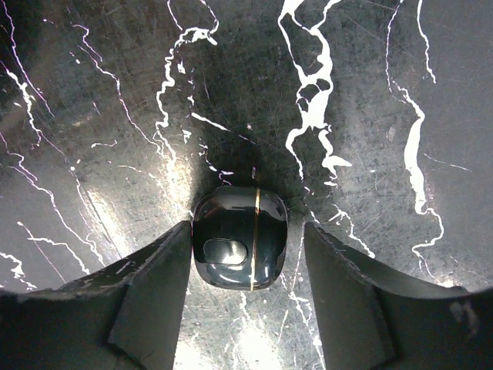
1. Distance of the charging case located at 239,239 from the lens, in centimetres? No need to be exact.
Approx. 13 centimetres
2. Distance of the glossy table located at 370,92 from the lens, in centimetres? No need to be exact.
Approx. 13 centimetres
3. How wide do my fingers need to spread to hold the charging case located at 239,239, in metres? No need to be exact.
Approx. 0.04 metres
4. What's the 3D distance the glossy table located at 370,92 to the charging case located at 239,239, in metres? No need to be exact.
Approx. 0.09 metres
